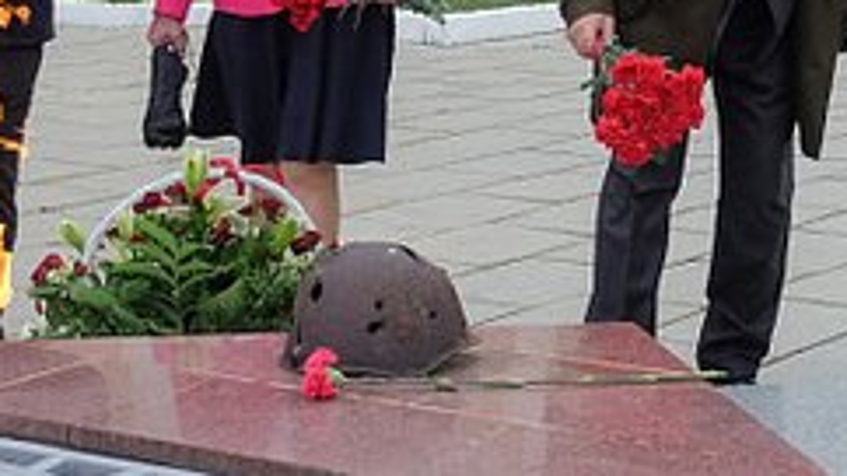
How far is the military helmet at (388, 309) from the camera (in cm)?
446.9
